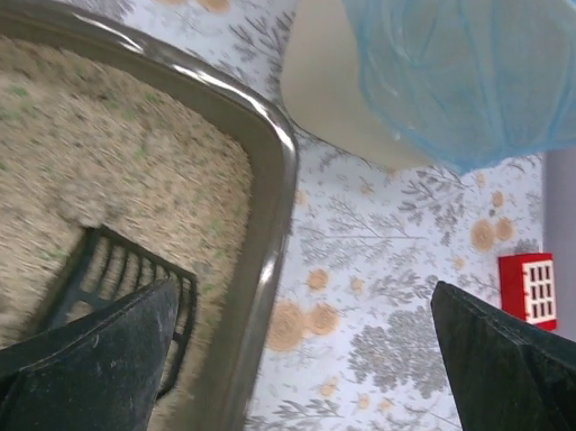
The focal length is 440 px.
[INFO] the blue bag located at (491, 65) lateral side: right
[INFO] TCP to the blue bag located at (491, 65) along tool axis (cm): 14
